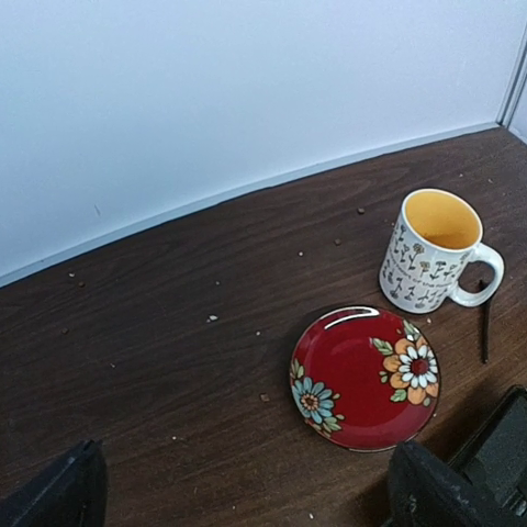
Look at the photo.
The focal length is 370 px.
Would the fingertips stop short of being level with the patterned mug if the gripper moved 0.3 metres the way it points? Write 1 for yes and 0 for no.
Answer: 0
Would the red flowered saucer at x=365, y=370 be too far away for the gripper fingertips to reach if they can move at most 0.6 metres in a straight line? Write 1 for yes and 0 for no.
Answer: 0
To place the patterned mug at the horizontal centre of the image, should we move it left or right?
Answer: left
With respect to the image's vertical axis, is the patterned mug displaced down or up from the red flowered saucer at x=365, y=370?
Answer: up
